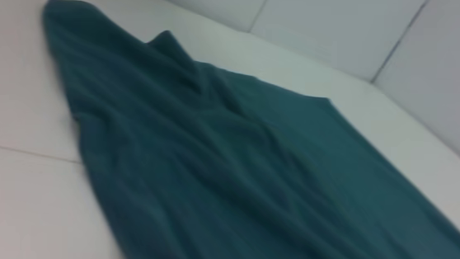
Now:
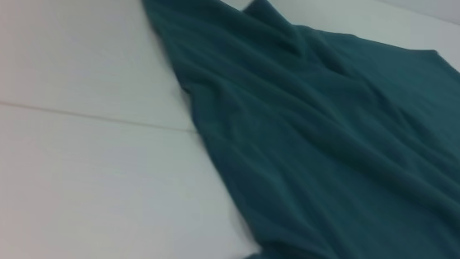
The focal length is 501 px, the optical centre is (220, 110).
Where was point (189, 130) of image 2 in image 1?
[74, 161]
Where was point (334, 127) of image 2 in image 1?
[224, 166]
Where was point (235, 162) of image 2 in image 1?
[118, 198]
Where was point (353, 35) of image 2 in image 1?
[254, 77]
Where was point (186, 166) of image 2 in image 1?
[65, 199]
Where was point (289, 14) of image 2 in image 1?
[195, 51]
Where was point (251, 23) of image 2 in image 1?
[155, 56]
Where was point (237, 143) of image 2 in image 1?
[123, 178]
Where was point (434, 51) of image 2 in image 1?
[327, 99]
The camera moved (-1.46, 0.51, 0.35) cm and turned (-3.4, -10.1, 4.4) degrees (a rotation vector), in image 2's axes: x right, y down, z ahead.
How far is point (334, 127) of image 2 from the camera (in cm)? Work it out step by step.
Match in image 1: (224, 166)
Lens distortion: small
Corrected for the turn = (224, 166) rotated by (3.4, 10.1, -4.4) degrees = (316, 133)
Parallax in x = 316 - 334 = -18 px
Pixels from centre = 316 - 220 = 96 px
Depth = (focal length · move right - pixels from centre · move ahead) / parallax = (501 · (-1.46) - 96 · 0.35) / (-18) = (-731.46 - 33.6) / (-18) = -765.06 / (-18) = 42.5 cm
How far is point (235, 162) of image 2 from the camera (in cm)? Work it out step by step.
Match in image 1: (118, 198)
Lens distortion: small
Corrected for the turn = (118, 198) rotated by (3.4, 10.1, -4.4) degrees = (214, 170)
Parallax in x = 214 - 235 = -21 px
Pixels from centre = 214 - 220 = -6 px
Depth = (focal length · move right - pixels from centre · move ahead) / parallax = (501 · (-1.46) - (-6) · 0.35) / (-21) = (-731.46 - (-2.1)) / (-21) = -729.36 / (-21) = 34.7 cm
